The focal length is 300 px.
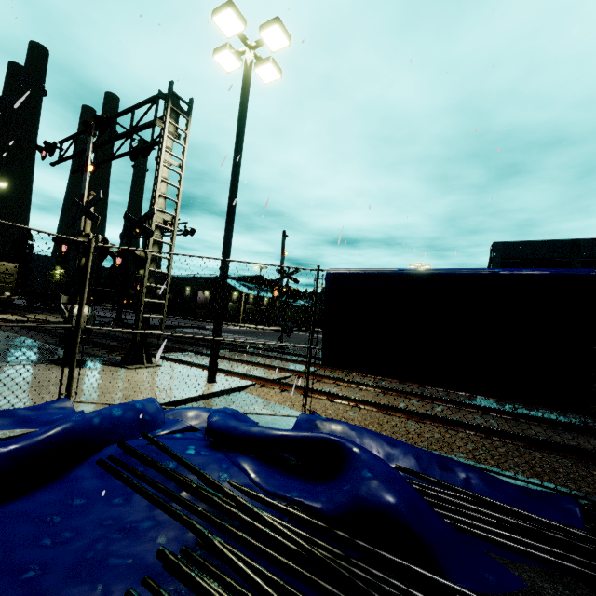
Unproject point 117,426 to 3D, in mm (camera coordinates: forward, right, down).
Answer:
(4266, -2579, 1833)

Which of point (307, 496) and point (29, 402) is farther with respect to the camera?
point (29, 402)

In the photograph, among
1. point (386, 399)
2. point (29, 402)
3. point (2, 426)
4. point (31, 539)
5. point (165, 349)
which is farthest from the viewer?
point (165, 349)

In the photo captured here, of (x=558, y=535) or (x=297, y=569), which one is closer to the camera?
(x=297, y=569)

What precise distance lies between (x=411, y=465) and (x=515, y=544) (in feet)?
4.69

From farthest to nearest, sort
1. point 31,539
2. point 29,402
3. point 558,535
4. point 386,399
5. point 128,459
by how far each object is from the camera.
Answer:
point 386,399 > point 29,402 > point 128,459 > point 558,535 > point 31,539

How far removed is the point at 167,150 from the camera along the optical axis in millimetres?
9383

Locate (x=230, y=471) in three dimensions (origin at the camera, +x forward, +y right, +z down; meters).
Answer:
(3.63, -0.82, 2.11)

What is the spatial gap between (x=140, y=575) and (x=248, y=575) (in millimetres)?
854

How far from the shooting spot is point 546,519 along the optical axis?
3.09 metres

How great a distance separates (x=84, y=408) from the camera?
17.5 feet

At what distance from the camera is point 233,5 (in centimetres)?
767

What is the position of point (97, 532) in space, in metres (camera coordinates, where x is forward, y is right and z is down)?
(2.65, -1.78, 2.08)

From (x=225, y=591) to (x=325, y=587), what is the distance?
73 cm

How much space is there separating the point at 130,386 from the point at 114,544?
5.01 meters

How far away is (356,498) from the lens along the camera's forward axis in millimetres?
2914

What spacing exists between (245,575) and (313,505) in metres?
1.00

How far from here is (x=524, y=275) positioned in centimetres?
434

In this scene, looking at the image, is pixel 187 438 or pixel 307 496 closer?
pixel 307 496

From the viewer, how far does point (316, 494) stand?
10.7 ft

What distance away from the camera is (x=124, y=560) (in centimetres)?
241

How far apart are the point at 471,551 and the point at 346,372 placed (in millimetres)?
9141

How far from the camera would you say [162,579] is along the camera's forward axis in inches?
89.5
